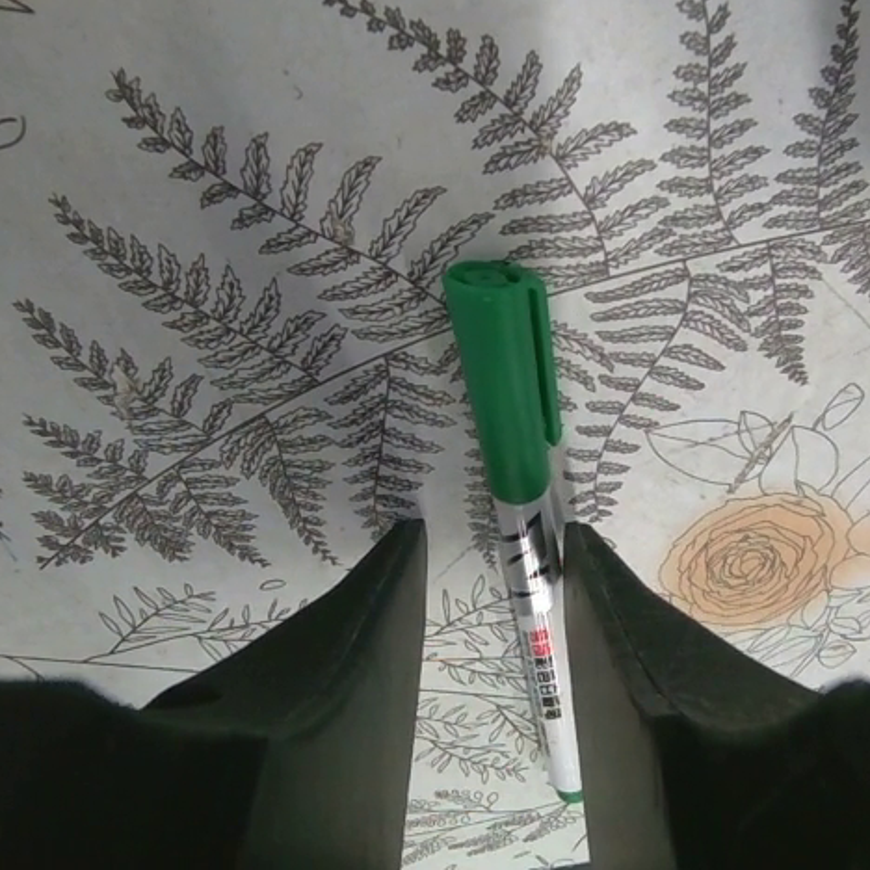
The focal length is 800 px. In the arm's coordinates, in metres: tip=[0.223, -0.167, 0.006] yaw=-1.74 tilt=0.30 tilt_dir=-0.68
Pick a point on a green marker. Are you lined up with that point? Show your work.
Green marker: at (512, 461)
Where the gripper would land: (497, 532)
Gap right in the image ≈ 0.002 m
Gap up in the image ≈ 0.021 m
Image right, in the arm's axes = (cos(yaw), sin(yaw)) = (cos(-1.74), sin(-1.74)) = (-0.168, -0.986)
Image up, in the arm's axes = (-sin(yaw), cos(yaw)) = (0.986, -0.168)
Move = gap right * image right + gap up * image up = 0.002 * (-0.168, -0.986) + 0.021 * (0.986, -0.168) = (0.020, -0.006) m
New position = tip + move = (0.223, -0.167) + (0.020, -0.006) = (0.243, -0.173) m
Length of the move = sqrt(0.020^2 + (-0.006)^2) = 0.021 m
Lined up (within 0.02 m)? 0.021 >= 0.02, so no
